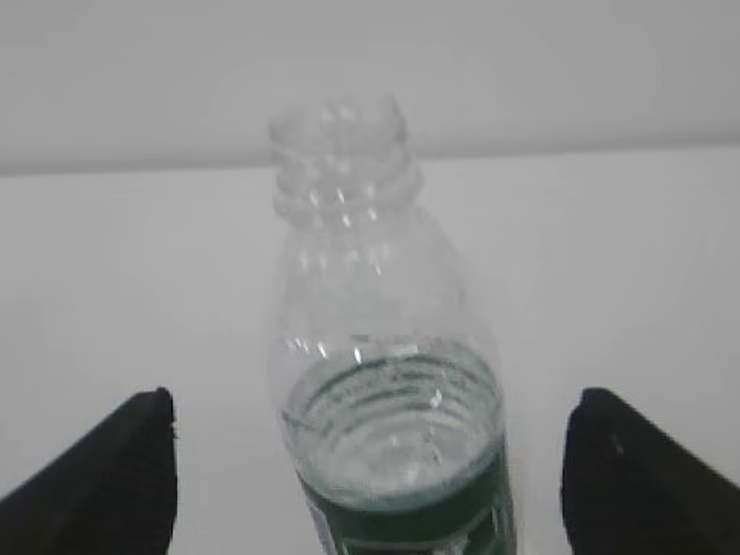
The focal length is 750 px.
distance from the spot at (560, 390) to the spot at (569, 135) (inches) = 9.6
the spot at (496, 236) z-depth (inches) = 16.4
the spot at (213, 63) to the spot at (184, 152) dist (inches) = 3.2
depth to the spot at (560, 390) (inches) = 12.4
